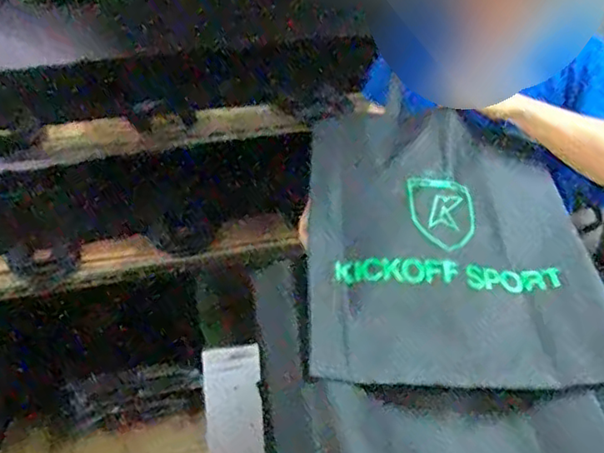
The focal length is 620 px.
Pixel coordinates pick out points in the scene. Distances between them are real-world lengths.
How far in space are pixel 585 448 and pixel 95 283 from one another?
124.7 cm

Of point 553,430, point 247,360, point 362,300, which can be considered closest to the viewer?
point 553,430

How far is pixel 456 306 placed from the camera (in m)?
0.773

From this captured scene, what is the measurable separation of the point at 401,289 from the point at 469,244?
0.132 meters

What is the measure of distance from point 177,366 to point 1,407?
52.9 centimetres

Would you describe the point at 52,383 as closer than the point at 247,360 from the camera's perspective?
No

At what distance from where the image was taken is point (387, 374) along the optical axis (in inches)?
27.92

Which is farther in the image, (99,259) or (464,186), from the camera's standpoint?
(99,259)

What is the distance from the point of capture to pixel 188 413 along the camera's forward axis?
2.007m

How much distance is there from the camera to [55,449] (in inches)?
75.89

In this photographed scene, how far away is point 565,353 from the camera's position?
28.47 inches

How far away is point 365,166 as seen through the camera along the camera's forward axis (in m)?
0.801

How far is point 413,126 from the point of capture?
0.803 m

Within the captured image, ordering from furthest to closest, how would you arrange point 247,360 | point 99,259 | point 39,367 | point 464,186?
point 39,367 → point 99,259 → point 247,360 → point 464,186

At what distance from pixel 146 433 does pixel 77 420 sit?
0.225 m

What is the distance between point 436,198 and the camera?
82.5 cm

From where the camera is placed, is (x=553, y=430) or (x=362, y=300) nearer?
(x=553, y=430)

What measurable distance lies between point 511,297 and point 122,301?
3.875ft

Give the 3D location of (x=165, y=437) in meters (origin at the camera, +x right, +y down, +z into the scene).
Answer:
(-0.449, 0.693, 2.013)

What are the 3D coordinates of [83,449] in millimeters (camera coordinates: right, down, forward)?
(-694, 709, 1943)

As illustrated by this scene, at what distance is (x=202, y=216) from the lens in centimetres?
146.9

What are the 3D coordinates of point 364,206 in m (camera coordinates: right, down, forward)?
(0.082, -0.027, 0.811)

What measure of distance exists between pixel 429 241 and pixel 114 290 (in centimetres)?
108.9
